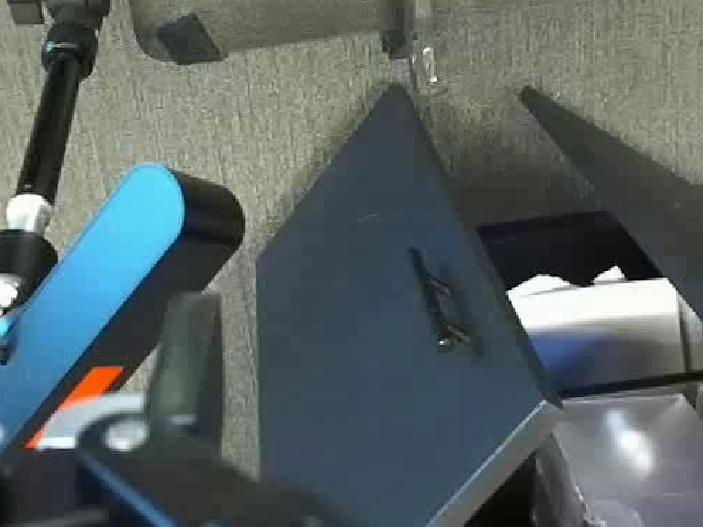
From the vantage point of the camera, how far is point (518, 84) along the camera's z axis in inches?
56.34

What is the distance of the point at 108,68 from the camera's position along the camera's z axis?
138.3 cm

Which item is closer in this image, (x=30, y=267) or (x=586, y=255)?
(x=30, y=267)

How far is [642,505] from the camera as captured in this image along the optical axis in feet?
3.282

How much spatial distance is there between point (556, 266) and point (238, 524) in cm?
140.1

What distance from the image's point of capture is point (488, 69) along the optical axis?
1.420 meters

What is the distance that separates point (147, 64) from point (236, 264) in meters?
0.319

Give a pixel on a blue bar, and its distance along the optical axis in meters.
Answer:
(112, 307), 0.331 meters

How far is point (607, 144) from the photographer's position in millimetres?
1364

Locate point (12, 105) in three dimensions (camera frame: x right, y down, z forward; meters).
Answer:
(-0.462, -0.216, 1.394)

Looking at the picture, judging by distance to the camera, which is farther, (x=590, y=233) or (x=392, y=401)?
(x=590, y=233)

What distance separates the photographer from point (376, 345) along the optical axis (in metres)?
0.958

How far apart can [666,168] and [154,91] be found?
2.408ft

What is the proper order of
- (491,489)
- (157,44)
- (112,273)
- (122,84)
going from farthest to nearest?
(122,84)
(491,489)
(157,44)
(112,273)

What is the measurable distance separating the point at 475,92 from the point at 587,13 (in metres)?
0.181

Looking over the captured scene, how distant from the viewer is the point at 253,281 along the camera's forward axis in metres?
1.526

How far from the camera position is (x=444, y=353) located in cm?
83.0

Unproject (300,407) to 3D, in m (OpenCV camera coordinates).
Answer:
(-0.052, 0.145, 1.048)

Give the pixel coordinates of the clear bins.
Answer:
(642, 464)

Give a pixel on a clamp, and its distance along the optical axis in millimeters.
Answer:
(416, 2), 569 millimeters
